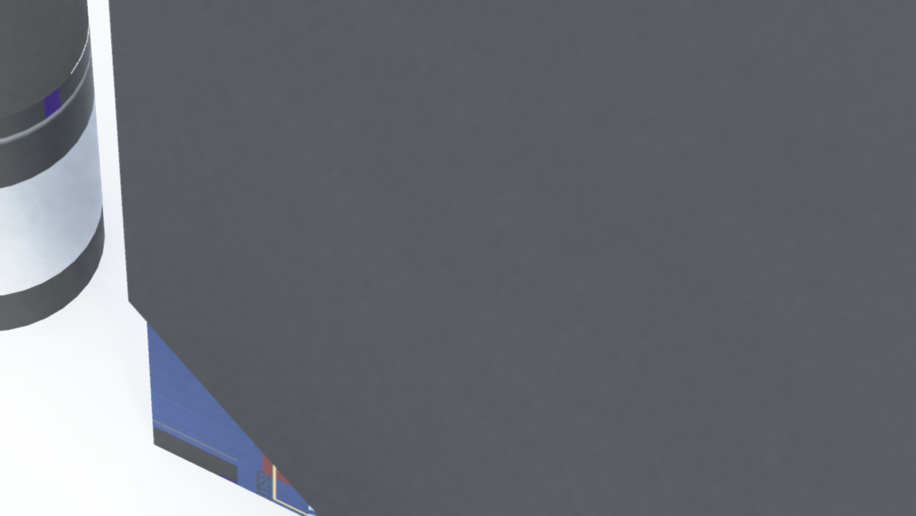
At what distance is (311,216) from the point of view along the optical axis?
0.492 meters

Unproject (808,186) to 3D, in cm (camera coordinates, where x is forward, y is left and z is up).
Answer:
(36.4, -4.1, 0.8)

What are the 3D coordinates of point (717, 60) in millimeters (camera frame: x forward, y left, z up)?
(366, -30, 23)

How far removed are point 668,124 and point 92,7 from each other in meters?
0.438

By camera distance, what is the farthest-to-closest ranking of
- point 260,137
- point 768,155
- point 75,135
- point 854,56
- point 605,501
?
1. point 75,135
2. point 260,137
3. point 605,501
4. point 768,155
5. point 854,56

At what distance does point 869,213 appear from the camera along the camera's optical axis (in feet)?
1.170

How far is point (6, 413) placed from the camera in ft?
2.400

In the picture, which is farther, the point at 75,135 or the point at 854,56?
the point at 75,135

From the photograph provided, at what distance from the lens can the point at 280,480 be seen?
71.1cm

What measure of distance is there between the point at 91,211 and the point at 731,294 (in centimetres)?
36.3

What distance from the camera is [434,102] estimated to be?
1.426ft

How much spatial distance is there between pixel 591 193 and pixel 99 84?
39.5cm

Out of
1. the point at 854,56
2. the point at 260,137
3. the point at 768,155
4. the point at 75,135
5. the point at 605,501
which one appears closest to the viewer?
the point at 854,56

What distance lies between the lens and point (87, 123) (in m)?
0.711

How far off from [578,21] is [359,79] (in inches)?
2.70

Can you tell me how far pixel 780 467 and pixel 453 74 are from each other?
0.070 metres

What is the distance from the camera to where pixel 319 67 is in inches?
18.11

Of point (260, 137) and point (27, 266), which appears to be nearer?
point (260, 137)

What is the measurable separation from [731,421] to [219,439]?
0.313 m

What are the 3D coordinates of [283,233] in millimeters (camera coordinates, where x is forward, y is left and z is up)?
(506, 28, 4)

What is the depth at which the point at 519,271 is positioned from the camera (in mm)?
441

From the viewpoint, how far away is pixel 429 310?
474mm
